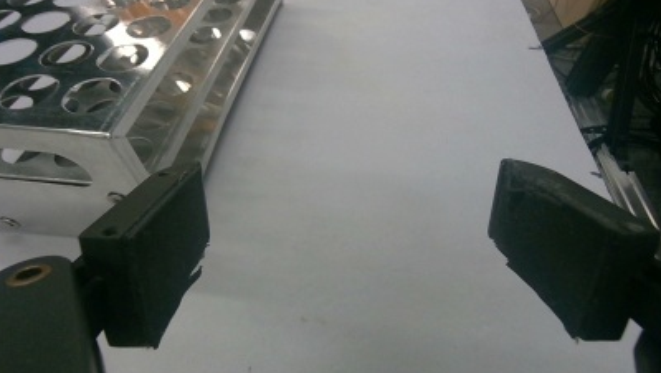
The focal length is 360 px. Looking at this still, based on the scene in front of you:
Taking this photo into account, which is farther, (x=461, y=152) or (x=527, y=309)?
(x=461, y=152)

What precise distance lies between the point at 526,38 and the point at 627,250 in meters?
0.262

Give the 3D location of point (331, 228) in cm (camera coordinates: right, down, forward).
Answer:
(0.0, 2.0, 17.2)

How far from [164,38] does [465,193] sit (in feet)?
0.514

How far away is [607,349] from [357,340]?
0.311 feet

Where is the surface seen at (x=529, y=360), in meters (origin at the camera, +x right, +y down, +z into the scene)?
(0.075, 0.065, 0.136)

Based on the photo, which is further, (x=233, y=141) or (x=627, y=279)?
(x=233, y=141)

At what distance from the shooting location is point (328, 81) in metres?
0.245

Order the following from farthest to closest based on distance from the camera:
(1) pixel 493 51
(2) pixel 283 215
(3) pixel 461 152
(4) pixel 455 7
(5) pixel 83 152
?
(4) pixel 455 7 → (1) pixel 493 51 → (3) pixel 461 152 → (2) pixel 283 215 → (5) pixel 83 152

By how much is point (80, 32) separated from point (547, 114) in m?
0.251

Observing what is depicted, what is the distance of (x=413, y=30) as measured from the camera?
0.285 metres

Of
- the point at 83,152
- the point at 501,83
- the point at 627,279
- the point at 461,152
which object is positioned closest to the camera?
the point at 627,279

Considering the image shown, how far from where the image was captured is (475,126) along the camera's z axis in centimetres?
21.6

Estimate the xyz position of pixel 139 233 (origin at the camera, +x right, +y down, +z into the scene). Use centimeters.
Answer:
(-3.6, 0.9, 6.7)

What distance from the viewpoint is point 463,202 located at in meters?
0.181

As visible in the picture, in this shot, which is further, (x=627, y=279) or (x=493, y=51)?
(x=493, y=51)

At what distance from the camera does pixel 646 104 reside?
1131 mm

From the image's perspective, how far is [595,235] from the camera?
0.223 ft

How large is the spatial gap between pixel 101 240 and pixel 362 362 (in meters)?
0.106

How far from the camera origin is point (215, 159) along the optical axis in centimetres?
20.1

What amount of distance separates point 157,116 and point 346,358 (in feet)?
0.425

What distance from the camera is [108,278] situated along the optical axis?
65 millimetres

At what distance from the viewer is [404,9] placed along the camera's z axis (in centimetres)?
30.8
